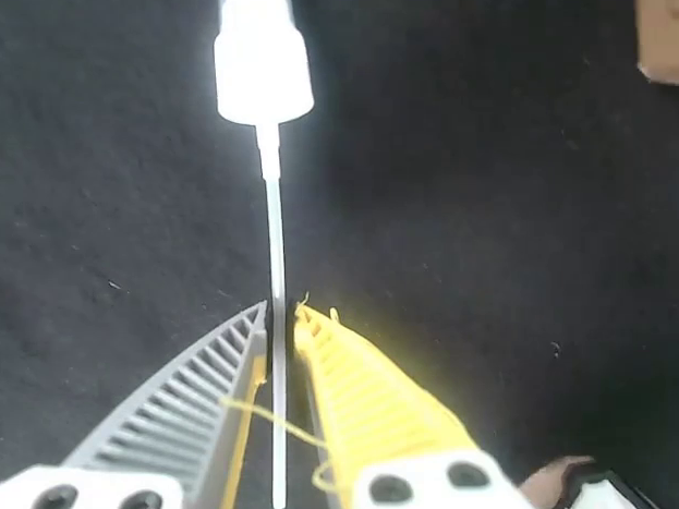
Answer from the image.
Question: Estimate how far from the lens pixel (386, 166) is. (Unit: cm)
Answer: 15.4 cm from the camera.

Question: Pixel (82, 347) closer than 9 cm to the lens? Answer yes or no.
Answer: No

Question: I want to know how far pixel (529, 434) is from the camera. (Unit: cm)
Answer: It's 19.0 cm away.

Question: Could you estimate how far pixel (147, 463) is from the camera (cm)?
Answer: It's about 8.0 cm away.

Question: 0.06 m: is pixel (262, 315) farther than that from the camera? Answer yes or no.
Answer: Yes

